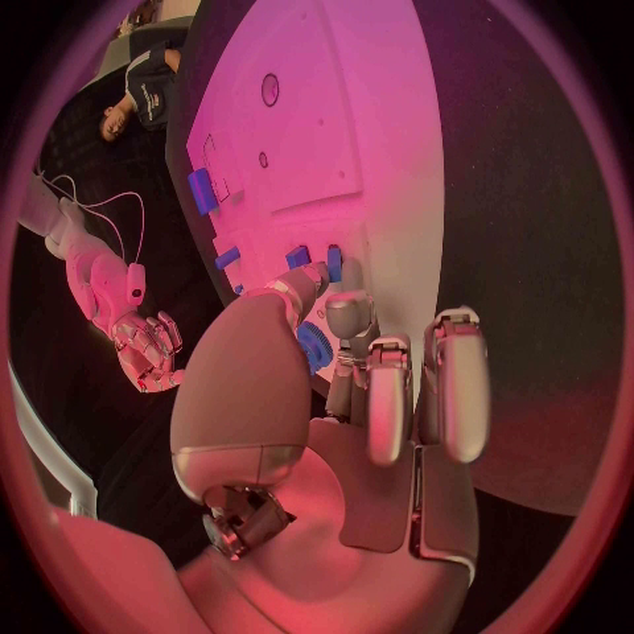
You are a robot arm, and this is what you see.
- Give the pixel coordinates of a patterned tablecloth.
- not in view
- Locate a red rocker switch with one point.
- not in view
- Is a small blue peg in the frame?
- yes
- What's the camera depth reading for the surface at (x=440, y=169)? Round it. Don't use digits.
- three inches
